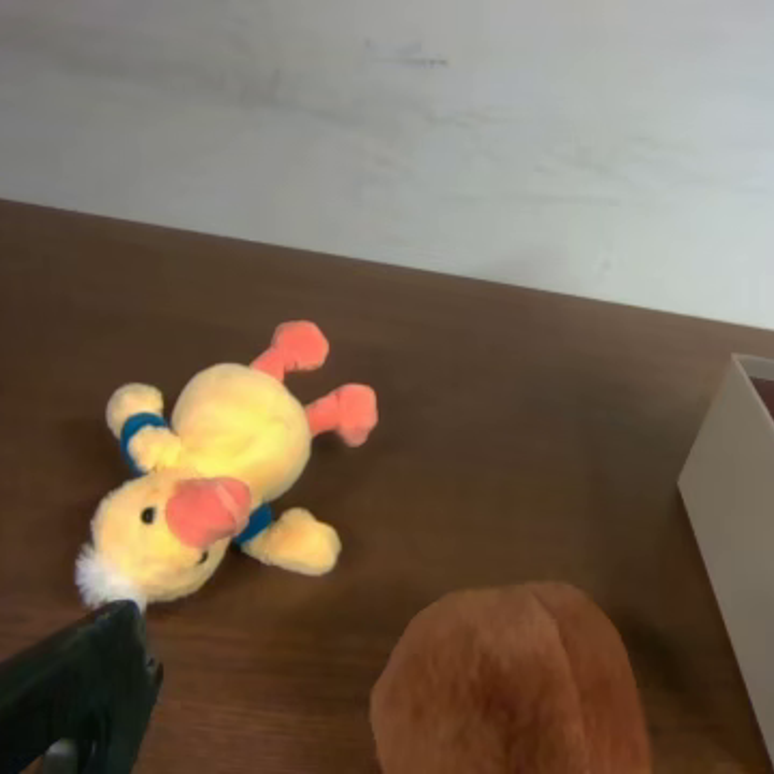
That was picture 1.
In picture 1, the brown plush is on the right.
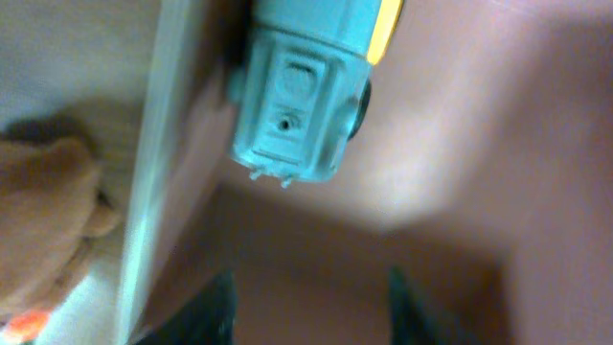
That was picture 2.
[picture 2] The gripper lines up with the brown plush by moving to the left.
